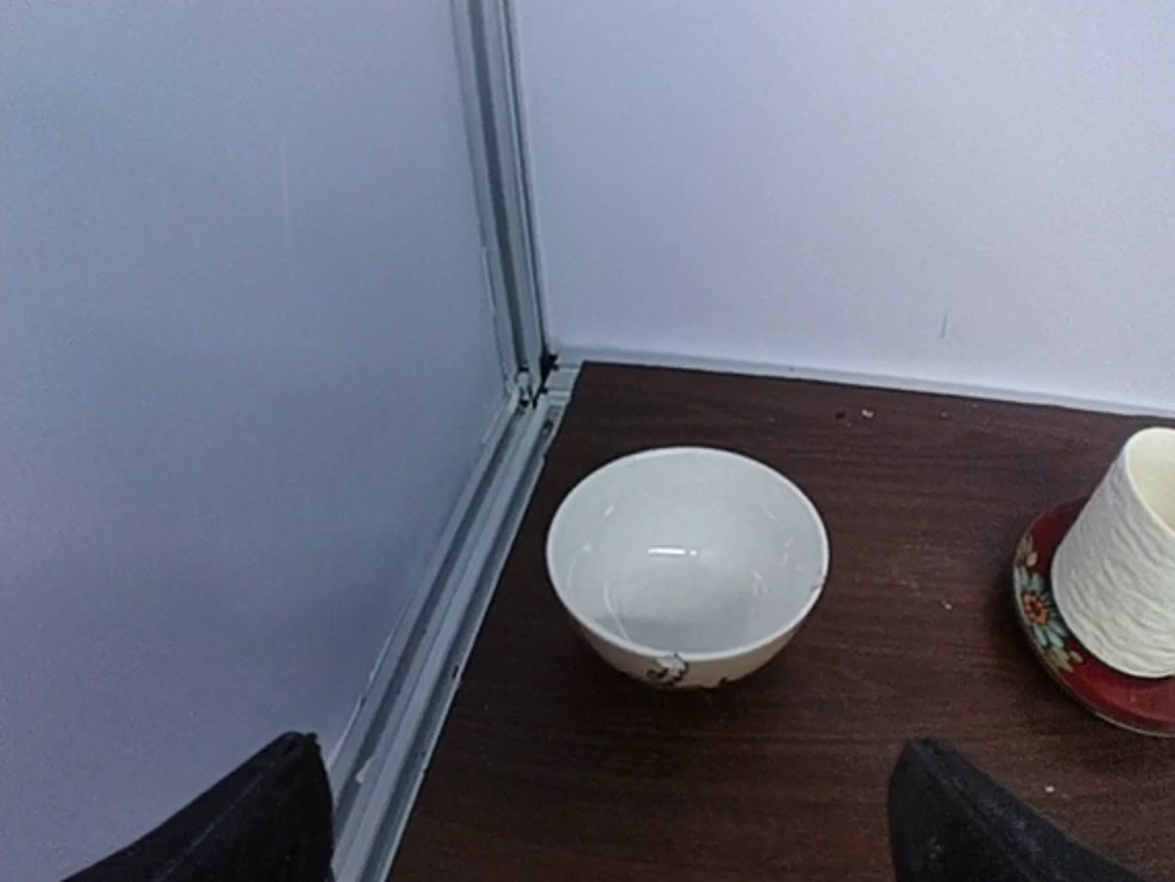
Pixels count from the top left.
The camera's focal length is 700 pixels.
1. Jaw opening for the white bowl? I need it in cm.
Around 11.4 centimetres across.
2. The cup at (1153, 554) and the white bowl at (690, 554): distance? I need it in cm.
My estimate is 21.7 centimetres.
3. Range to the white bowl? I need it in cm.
Approximately 32.6 centimetres.
